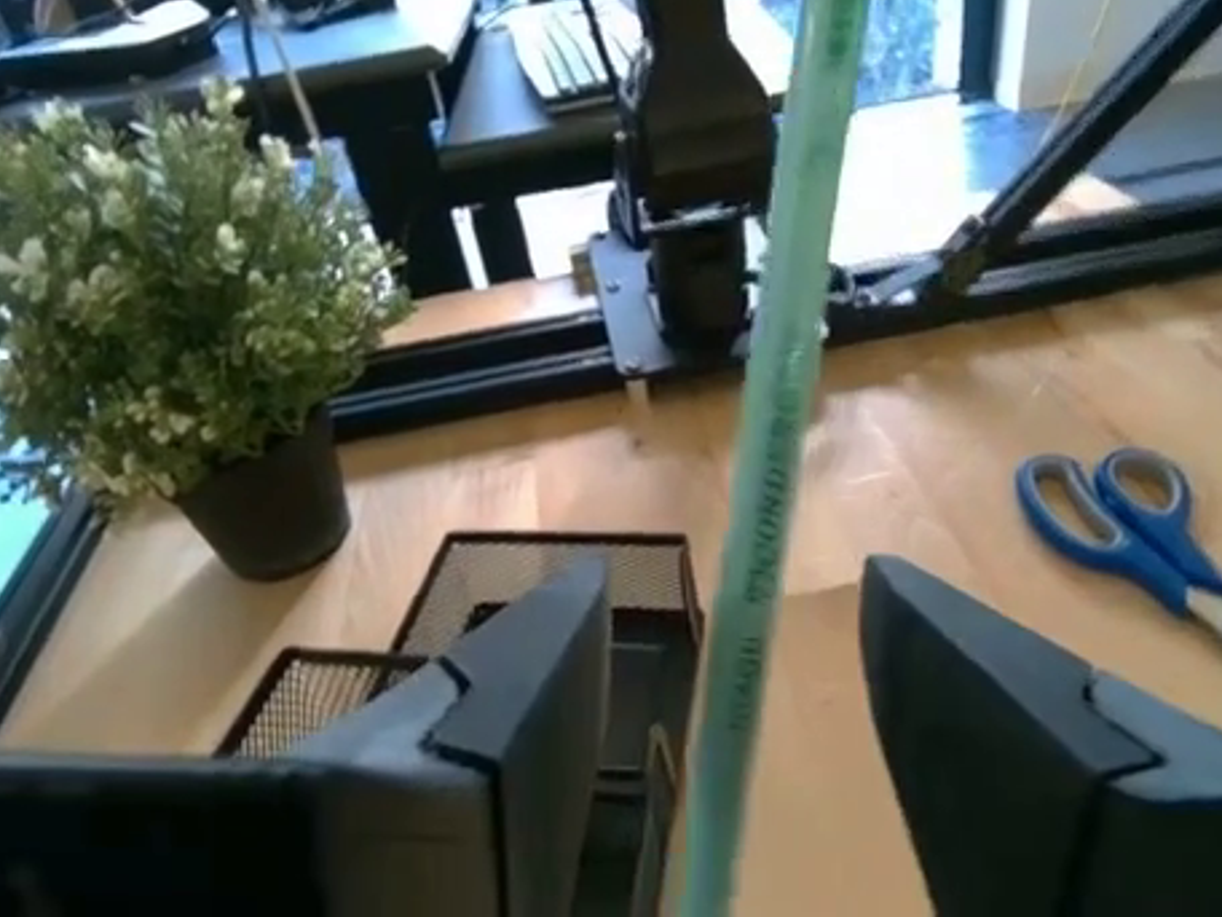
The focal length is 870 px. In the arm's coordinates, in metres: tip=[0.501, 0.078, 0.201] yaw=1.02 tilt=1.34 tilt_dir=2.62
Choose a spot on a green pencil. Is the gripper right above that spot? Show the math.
Green pencil: at (781, 355)
Going straight down, the gripper lands at: (730, 595)
Offset right in the picture ≈ 0.009 m
Offset up in the picture ≈ 0.003 m
Picture right, in the arm's axes = (cos(yaw), sin(yaw)) = (cos(1.02), sin(1.02)) = (0.523, 0.852)
Picture up, in the arm's axes = (-sin(yaw), cos(yaw)) = (-0.852, 0.523)
Move = offset right · picture right + offset up · picture up = 0.009 · (0.523, 0.852) + 0.003 · (-0.852, 0.523) = (0.002, 0.009) m
Target = tip + move = (0.501, 0.078) + (0.002, 0.009) = (0.503, 0.087) m
Length of the move = √(0.002² + 0.009²) = 0.009 m
Lined up (within 0.02 m)? 0.009 < 0.02, so yes
